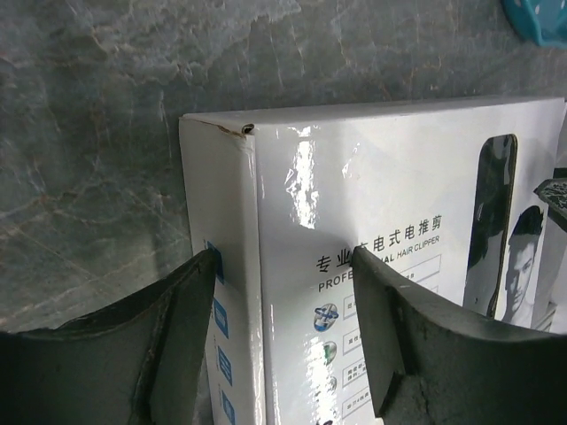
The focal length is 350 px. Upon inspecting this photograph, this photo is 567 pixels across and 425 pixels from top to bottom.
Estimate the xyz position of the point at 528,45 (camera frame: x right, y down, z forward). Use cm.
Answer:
(21.9, -15.4, 31.4)

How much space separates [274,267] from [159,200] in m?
0.070

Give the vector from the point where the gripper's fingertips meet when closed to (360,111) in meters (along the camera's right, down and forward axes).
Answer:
(0.034, -0.065, 0.007)

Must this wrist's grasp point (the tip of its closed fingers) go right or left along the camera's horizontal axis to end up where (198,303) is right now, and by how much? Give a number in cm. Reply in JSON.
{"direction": "left", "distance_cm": 2.9}

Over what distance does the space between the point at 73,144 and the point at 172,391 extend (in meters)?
0.100

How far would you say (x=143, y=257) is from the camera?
163mm

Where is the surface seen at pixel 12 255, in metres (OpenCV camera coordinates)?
(-0.106, 0.016, 0.133)

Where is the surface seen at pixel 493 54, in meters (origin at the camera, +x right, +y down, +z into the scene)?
(0.170, -0.133, 0.285)

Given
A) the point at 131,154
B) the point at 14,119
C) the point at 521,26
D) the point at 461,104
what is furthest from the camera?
the point at 521,26

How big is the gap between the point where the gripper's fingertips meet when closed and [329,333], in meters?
0.038

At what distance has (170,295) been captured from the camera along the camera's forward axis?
94 millimetres

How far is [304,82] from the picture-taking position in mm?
186

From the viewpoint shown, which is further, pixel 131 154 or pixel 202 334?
pixel 131 154

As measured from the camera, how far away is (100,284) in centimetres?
15.5

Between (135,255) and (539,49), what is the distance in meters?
0.395

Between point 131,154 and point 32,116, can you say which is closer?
point 32,116

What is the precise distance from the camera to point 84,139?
5.31 inches

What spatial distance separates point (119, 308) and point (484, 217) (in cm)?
20.5

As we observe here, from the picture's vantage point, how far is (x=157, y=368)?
80mm

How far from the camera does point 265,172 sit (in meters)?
0.112

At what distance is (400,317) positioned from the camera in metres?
0.086

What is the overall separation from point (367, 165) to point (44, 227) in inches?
5.13

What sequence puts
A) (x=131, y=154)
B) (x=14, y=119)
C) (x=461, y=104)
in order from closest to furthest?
(x=14, y=119), (x=131, y=154), (x=461, y=104)

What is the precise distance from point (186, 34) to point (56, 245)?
4.03 inches

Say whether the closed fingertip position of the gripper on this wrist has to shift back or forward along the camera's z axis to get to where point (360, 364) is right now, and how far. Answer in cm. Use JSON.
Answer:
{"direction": "forward", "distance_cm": 2.0}

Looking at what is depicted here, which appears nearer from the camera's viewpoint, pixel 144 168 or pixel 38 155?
pixel 38 155

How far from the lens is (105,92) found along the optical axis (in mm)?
134
